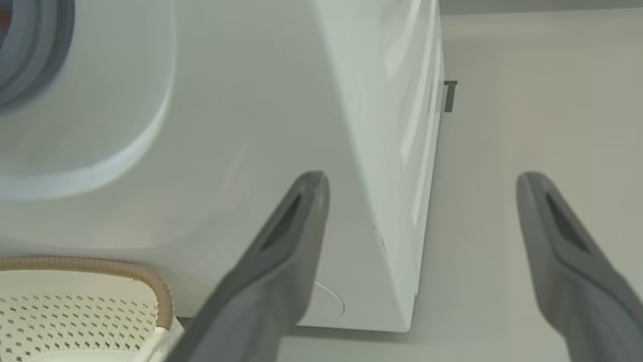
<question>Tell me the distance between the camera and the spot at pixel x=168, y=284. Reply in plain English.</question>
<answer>The distance from the camera to the spot at pixel x=168, y=284 is 496 millimetres.</answer>
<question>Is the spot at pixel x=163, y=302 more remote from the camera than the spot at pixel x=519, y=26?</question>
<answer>No</answer>
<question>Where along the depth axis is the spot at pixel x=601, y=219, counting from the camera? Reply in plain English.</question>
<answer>In camera coordinates, the spot at pixel x=601, y=219 has a depth of 552 millimetres.</answer>
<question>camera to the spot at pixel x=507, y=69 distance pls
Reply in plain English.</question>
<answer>Judging by eye, the spot at pixel x=507, y=69 is 837 millimetres from the camera.</answer>
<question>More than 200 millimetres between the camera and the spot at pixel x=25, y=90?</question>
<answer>Yes</answer>
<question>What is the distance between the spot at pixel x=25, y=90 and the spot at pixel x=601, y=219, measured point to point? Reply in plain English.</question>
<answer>As the crow flies, the spot at pixel x=25, y=90 to the spot at pixel x=601, y=219 is 593 millimetres.</answer>
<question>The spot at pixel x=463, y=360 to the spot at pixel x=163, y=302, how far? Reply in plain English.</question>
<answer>A straight line from the spot at pixel x=463, y=360 to the spot at pixel x=163, y=302 would be 293 millimetres long.</answer>
